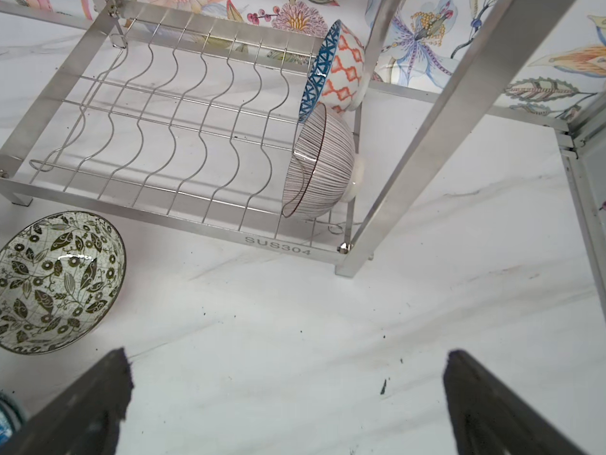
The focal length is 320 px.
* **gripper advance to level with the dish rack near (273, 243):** 19.0 centimetres
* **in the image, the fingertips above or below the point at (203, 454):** Above
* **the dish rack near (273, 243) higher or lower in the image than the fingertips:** Higher
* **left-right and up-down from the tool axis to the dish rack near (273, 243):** Left 0.7 centimetres / down 9.9 centimetres
